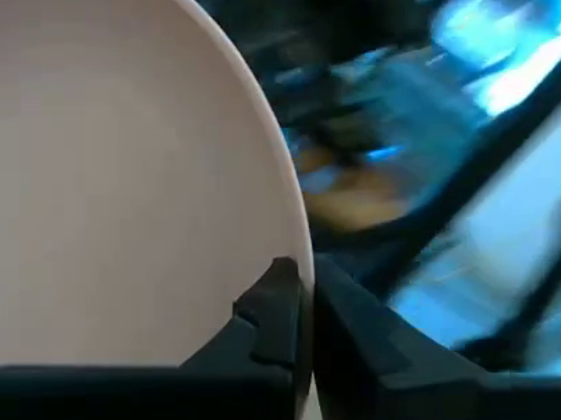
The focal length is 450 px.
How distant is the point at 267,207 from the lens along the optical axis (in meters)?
0.117

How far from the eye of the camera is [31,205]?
144 millimetres

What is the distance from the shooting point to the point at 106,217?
13.9cm

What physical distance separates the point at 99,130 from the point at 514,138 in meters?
0.594

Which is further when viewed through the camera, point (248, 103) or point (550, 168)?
point (550, 168)

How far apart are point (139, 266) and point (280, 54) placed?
23.0 cm

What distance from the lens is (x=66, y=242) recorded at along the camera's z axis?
14.3 centimetres

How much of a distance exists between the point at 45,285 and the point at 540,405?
14.8 centimetres

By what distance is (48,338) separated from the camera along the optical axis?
0.478 ft

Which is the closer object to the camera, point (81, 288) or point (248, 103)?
point (248, 103)

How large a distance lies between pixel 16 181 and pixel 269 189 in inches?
3.55

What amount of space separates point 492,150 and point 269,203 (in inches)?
23.01

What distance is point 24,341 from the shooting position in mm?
147

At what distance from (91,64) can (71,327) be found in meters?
0.085

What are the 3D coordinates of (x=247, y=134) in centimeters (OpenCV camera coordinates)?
(-0.9, -2.0, 11.7)

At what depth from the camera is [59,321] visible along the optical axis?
0.475 feet

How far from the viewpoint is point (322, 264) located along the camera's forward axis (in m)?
0.102

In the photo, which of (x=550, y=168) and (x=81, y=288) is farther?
(x=550, y=168)

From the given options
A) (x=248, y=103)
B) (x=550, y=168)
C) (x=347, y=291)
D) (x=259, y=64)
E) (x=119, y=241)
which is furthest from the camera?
(x=550, y=168)

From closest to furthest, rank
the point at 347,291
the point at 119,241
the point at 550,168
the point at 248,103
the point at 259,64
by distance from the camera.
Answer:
the point at 347,291, the point at 248,103, the point at 119,241, the point at 259,64, the point at 550,168

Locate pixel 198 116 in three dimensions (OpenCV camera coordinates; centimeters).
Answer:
(-2.3, -2.6, 12.5)

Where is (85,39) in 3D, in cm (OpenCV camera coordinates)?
(-5.9, -5.1, 13.0)

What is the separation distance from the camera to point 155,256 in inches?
5.39
